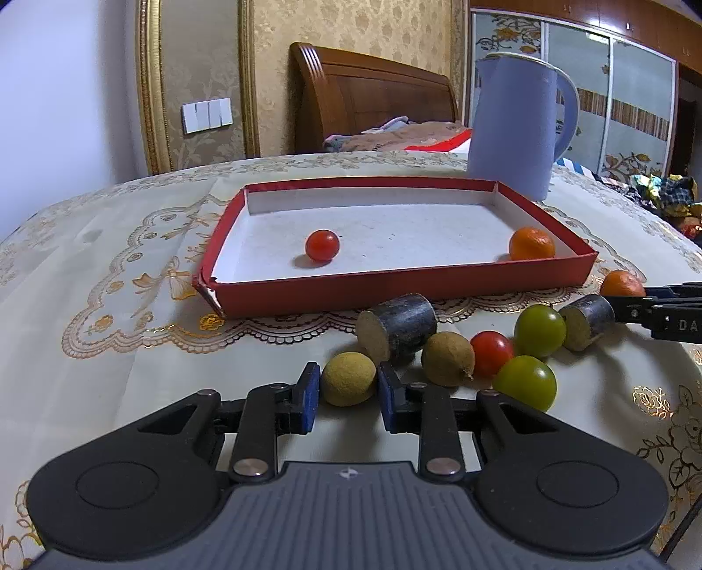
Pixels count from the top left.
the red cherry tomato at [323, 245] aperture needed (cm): 2.7
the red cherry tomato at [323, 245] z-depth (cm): 25.7
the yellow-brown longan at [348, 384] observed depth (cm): 14.1
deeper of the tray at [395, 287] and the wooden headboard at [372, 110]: wooden headboard
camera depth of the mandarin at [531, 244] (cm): 24.8
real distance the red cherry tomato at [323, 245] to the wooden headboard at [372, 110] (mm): 1407
